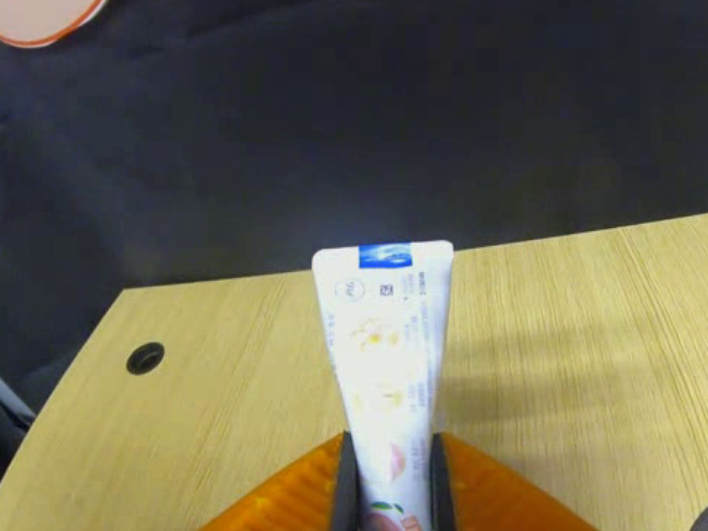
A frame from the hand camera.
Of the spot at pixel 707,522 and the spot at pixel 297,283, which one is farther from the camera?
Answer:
the spot at pixel 297,283
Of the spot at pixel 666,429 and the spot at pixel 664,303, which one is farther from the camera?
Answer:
the spot at pixel 664,303
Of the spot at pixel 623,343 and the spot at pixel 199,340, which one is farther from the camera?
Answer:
the spot at pixel 199,340
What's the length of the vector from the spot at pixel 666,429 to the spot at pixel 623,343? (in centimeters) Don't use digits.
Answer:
nine centimetres
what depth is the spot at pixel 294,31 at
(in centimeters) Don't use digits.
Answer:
thirty-two centimetres
